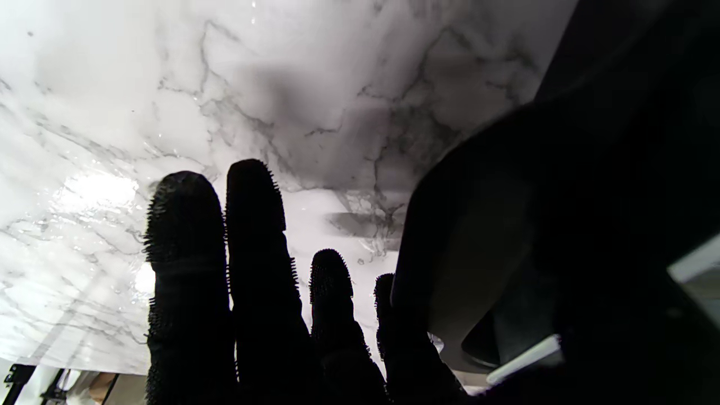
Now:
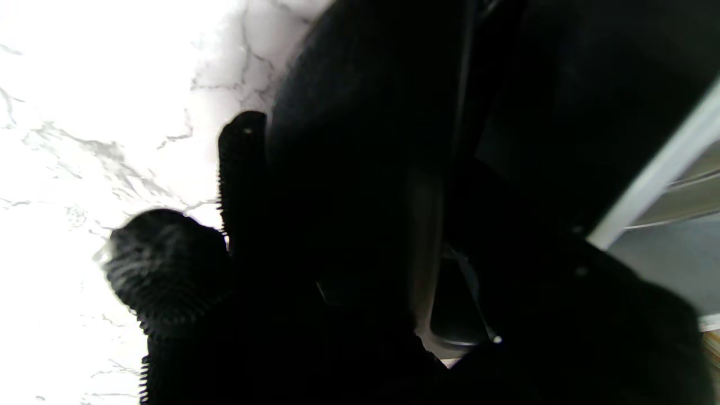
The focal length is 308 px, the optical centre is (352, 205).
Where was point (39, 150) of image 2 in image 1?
[209, 117]
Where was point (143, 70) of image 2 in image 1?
[326, 71]
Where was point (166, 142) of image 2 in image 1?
[315, 131]
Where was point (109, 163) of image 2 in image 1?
[260, 139]
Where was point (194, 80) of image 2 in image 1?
[364, 87]
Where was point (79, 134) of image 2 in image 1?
[248, 111]
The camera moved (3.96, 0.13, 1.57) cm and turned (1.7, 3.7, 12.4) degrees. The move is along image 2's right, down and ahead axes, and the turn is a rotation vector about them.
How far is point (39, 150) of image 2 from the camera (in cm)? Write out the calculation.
In image 1: (209, 117)
Lens distortion: small
Corrected for the turn = (209, 117) rotated by (-1.7, -3.7, -12.4) degrees = (170, 160)
Parallax in x = 170 - 39 = 131 px
Pixels from centre = 170 - 352 = -182 px
Depth = (focal length * move right - pixels from centre * move ahead) / parallax = (308 * 3.96 - (-182) * 1.57) / 131 = (1219.68 - (-285.74)) / 131 = 1505.42 / 131 = 11.5 cm
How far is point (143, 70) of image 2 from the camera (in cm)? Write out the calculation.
In image 1: (326, 71)
Lens distortion: small
Corrected for the turn = (326, 71) rotated by (-1.7, -3.7, -12.4) degrees = (279, 91)
Parallax in x = 279 - 143 = 136 px
Pixels from centre = 279 - 352 = -73 px
Depth = (focal length * move right - pixels from centre * move ahead) / parallax = (308 * 3.96 - (-73) * 1.57) / 136 = (1219.68 - (-114.61)) / 136 = 1334.29 / 136 = 9.8 cm
